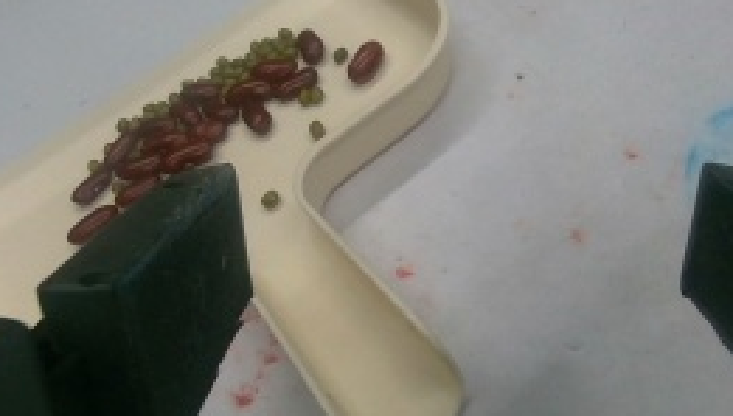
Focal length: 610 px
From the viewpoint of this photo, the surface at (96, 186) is 20.9 centimeters away.
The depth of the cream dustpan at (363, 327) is 15.5 centimeters.
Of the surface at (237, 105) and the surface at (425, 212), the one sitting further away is the surface at (237, 105).
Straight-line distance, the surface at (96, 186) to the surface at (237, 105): 5.2 centimeters.
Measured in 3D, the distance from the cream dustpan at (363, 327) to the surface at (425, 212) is 3.7 centimeters.
